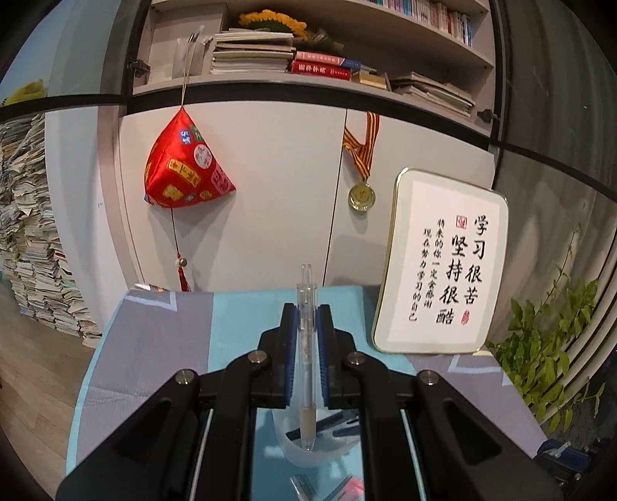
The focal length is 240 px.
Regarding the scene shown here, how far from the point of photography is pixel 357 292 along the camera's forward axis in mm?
395

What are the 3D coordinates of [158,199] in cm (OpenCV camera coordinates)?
(-25.0, -8.6, 32.8)

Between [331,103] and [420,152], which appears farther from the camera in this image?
[420,152]

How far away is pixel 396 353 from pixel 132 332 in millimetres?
368

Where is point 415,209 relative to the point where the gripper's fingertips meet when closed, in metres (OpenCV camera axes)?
(0.131, -0.087, 0.138)

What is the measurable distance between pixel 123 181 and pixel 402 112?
0.69 m

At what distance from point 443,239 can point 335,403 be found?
26.5 cm

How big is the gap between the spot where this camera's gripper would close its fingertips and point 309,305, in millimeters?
6

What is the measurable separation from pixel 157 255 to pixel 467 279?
658 mm

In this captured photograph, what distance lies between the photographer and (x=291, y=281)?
0.63 meters

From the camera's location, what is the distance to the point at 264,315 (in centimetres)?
32.8

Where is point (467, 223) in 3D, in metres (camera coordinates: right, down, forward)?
(0.210, -0.037, 0.264)

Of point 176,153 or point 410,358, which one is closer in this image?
point 410,358

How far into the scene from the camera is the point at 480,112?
52.5cm

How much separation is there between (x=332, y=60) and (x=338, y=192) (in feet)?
1.02

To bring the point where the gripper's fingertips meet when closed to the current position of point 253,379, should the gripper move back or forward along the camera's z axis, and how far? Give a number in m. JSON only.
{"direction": "back", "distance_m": 0.060}

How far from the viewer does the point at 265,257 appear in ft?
1.90

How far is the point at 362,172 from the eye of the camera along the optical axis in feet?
1.61

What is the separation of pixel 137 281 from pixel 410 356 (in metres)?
0.67

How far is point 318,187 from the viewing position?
1.690 ft

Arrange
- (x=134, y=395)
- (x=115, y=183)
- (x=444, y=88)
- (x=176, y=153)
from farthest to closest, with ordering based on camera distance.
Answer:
(x=444, y=88)
(x=115, y=183)
(x=176, y=153)
(x=134, y=395)

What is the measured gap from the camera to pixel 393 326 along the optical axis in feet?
0.91

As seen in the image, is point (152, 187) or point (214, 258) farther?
point (214, 258)

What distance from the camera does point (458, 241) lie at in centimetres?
26.6

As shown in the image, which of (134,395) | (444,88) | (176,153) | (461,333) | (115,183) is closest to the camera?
(134,395)

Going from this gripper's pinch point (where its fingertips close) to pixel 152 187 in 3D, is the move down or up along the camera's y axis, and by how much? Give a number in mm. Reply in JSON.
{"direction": "up", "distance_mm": 130}

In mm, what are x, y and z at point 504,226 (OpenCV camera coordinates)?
(284, -37, 258)
